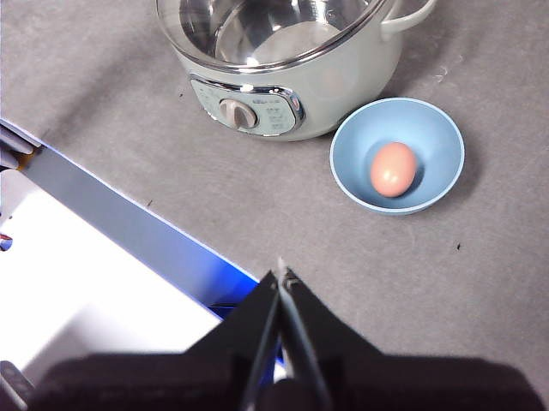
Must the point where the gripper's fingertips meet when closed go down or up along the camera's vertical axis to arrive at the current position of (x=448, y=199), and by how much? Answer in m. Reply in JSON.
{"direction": "up", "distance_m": 0.030}

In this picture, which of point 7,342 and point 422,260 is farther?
point 7,342

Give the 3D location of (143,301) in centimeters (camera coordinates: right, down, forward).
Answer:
(-15.3, 10.9, 43.1)

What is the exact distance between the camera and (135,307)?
43.0 centimetres

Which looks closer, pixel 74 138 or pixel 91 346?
pixel 91 346

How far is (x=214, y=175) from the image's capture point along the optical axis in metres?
0.46

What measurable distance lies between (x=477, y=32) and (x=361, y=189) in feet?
0.80

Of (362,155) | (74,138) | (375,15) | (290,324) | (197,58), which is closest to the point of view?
(290,324)

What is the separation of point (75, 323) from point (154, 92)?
1.016ft

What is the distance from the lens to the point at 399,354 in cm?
34.9

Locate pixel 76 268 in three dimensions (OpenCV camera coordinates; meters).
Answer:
(-0.244, 0.077, 0.464)

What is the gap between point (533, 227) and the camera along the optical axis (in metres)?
0.36

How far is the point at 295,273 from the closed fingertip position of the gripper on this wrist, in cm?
26.8

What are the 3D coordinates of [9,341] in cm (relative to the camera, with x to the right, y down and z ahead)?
(-31.6, 15.9, 44.8)

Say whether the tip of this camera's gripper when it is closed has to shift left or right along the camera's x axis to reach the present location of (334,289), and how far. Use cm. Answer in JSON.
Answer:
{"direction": "right", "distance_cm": 5.2}

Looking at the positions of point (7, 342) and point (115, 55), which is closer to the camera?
point (7, 342)

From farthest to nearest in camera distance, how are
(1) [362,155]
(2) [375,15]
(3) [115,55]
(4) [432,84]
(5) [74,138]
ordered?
(3) [115,55] → (5) [74,138] → (4) [432,84] → (1) [362,155] → (2) [375,15]

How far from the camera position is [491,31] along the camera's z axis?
1.474ft

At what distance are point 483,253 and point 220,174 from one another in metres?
0.29

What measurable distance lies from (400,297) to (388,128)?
0.17m

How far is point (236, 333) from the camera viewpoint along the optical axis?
8.7 centimetres

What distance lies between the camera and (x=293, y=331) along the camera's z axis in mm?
97

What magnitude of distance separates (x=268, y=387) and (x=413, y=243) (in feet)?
1.11

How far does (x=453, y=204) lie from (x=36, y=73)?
63.0 centimetres

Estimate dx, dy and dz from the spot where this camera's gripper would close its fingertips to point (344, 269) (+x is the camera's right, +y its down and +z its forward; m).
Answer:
(0.063, 0.039, 0.254)

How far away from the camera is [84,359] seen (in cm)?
5.7

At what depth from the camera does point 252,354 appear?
79 mm
